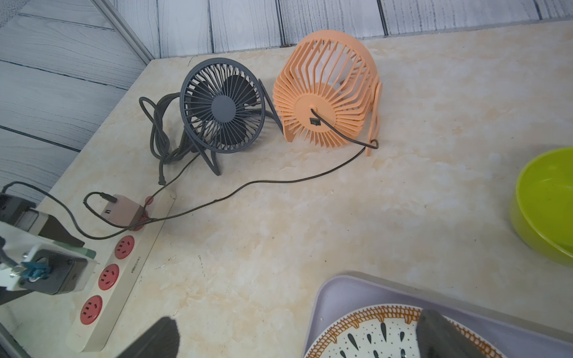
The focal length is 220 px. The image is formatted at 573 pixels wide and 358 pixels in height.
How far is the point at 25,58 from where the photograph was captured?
538 mm

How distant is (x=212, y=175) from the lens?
407 millimetres

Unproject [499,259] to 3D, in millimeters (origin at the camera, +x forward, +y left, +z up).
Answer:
(232, -220, -78)

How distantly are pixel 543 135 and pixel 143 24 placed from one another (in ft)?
2.87

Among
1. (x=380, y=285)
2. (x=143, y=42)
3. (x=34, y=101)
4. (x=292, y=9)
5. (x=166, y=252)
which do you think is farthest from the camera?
(x=143, y=42)

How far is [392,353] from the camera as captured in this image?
0.672 feet

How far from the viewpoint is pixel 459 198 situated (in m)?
0.27

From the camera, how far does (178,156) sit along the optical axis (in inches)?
17.02

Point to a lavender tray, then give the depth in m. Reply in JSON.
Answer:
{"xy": [347, 291], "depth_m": 0.252}

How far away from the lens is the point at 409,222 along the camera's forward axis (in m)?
0.27

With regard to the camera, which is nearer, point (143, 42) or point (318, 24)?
point (318, 24)

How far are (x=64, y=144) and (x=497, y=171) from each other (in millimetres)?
904

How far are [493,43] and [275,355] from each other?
524 millimetres

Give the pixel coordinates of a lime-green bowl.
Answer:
[562,201]

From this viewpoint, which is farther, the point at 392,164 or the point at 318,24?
the point at 318,24

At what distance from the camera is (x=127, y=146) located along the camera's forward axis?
1.748 ft

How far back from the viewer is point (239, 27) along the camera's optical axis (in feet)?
1.83

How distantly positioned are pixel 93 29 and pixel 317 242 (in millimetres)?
802

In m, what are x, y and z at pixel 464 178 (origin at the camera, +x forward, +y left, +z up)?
(0.280, -0.218, -0.001)
